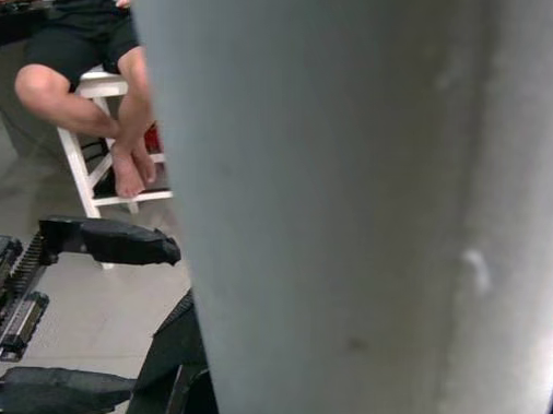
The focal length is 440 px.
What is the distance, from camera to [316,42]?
0.04 meters

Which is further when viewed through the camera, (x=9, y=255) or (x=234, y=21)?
(x=9, y=255)

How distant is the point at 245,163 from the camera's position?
0.05 meters

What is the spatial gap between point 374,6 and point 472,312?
0.04 metres

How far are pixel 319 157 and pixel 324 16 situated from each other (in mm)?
14

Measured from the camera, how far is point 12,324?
216 mm

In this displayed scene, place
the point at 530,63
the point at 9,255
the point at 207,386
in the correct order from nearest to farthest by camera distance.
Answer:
the point at 530,63
the point at 207,386
the point at 9,255

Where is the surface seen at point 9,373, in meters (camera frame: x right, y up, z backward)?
(-0.114, -0.071, -0.199)

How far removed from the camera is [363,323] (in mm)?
54

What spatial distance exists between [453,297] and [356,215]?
0.02 m

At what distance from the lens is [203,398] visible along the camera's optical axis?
0.07m

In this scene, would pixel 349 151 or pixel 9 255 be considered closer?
pixel 349 151

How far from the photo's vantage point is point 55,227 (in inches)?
9.57

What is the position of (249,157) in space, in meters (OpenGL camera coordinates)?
(-0.003, 0.005, -0.048)

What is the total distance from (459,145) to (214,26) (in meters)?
0.03

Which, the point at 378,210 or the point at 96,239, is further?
the point at 96,239

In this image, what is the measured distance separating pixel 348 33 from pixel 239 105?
13 mm

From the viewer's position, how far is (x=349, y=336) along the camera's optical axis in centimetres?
5.5

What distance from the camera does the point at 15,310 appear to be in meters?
0.22

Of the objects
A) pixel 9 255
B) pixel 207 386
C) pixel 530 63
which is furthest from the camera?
pixel 9 255

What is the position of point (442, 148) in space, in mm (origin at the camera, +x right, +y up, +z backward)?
(17, 6, -45)

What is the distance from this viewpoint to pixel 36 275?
9.28 inches
